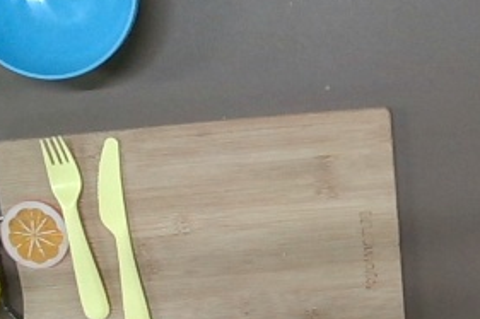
Which one would leave less free room on a small plate if set down on it, the orange at 33,227 or the wooden cutting board at 265,224?
Answer:
The wooden cutting board
Centered and lined up on top of the wooden cutting board at 265,224, would the orange at 33,227 extend past both ends of it?
Answer:
No
Viewed in portrait after a clockwise quarter-turn, does the orange at 33,227 lie toward the top or bottom?
Answer:
Top
